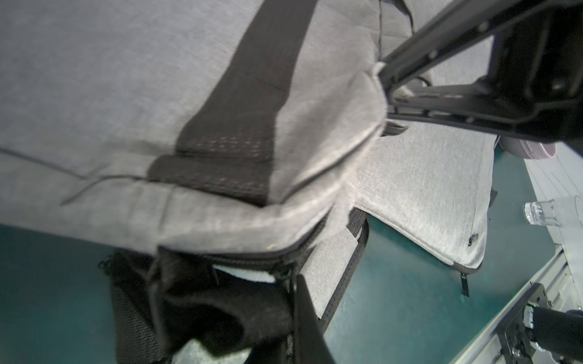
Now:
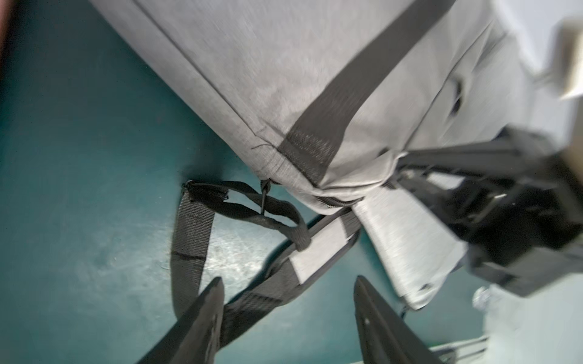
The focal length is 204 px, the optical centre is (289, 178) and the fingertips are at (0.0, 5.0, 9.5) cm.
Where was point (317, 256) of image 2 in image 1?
[328, 274]
